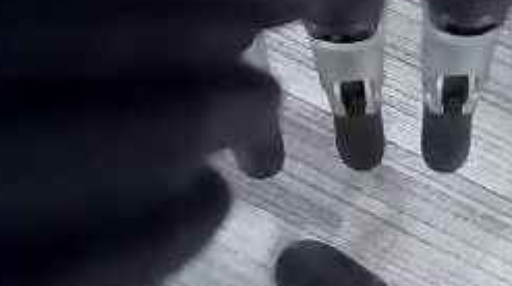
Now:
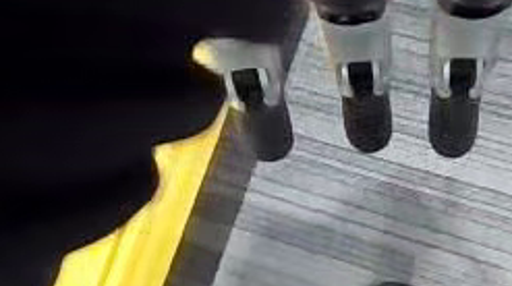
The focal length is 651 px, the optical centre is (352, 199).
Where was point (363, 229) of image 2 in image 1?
[296, 182]
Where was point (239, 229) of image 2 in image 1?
hidden
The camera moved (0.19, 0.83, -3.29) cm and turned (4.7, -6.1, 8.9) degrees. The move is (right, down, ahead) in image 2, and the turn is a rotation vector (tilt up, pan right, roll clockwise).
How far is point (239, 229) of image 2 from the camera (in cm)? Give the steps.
Same point in image 1: hidden, so can't triangulate
Depth: about 64.9 cm
